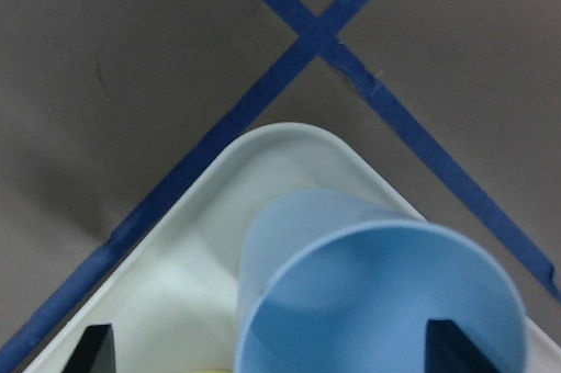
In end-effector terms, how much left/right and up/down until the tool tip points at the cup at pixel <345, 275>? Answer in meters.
0.035 m to the right, 0.002 m up

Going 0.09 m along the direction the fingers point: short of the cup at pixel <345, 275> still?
no

